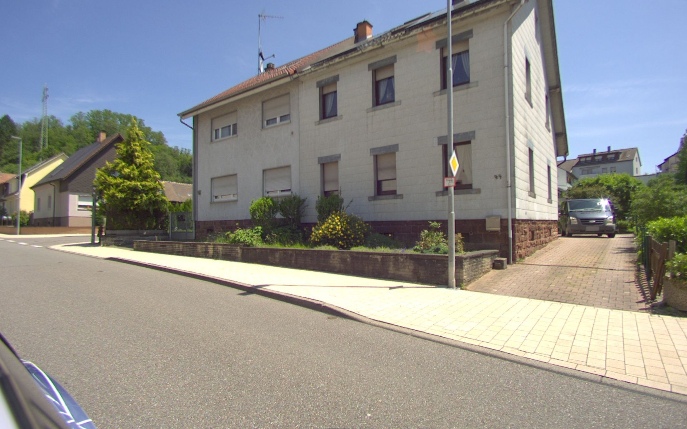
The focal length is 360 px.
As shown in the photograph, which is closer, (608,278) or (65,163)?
(608,278)

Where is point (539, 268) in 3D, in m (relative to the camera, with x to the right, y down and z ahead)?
(5.06, 1.35, 9.00)

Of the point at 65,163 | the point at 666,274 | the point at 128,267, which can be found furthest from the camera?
the point at 65,163

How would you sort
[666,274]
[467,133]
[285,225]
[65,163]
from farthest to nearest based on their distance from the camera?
[65,163] > [285,225] > [467,133] > [666,274]

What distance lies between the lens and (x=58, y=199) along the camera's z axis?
3575 cm

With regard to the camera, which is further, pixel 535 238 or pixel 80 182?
pixel 80 182

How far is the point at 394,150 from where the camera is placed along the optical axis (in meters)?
12.0

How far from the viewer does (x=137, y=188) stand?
771 inches

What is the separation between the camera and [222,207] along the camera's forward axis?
17929mm

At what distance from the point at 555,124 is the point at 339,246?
13.1 metres

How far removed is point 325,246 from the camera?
10.5 meters

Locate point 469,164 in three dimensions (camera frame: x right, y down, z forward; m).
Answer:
(4.11, -1.48, 11.12)

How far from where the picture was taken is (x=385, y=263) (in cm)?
852

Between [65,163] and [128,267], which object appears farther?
[65,163]

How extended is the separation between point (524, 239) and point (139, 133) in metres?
20.6

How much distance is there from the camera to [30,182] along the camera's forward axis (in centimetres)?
4690

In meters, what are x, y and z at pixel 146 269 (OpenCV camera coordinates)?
(-6.00, 1.70, 11.15)

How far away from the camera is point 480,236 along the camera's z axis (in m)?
10.2

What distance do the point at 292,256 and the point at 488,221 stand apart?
18.6 ft

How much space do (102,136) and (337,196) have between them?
1472 inches

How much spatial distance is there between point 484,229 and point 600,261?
301 centimetres

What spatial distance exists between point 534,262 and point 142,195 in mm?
19104

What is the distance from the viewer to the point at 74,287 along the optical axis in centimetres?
799
